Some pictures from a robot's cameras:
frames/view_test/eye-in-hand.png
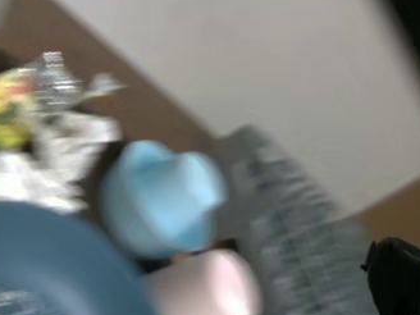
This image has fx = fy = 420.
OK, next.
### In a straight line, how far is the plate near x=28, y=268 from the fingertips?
About 20.9 centimeters

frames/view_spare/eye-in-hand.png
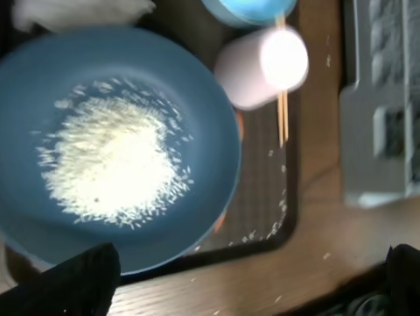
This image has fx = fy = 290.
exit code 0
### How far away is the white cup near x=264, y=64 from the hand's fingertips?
About 19.8 centimeters

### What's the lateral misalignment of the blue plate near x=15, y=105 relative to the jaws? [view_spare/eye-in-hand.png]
18.5 centimeters to the left

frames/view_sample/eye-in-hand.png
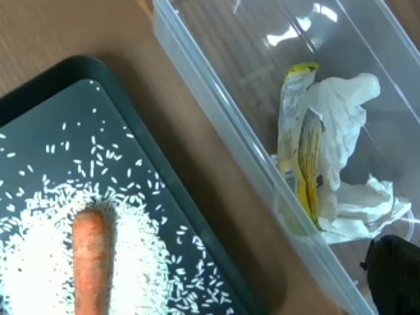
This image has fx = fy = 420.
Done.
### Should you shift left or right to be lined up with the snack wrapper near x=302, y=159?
Right

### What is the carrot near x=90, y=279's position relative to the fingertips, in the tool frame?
6.0 centimeters to the left / 17.8 centimeters down / 15.5 centimeters forward

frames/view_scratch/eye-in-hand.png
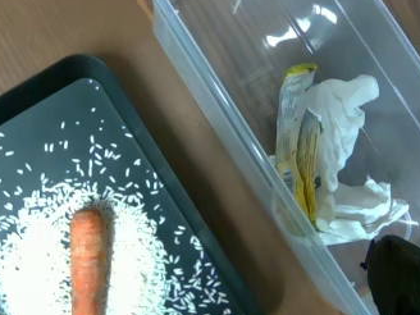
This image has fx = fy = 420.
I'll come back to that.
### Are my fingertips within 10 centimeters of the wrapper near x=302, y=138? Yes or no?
No

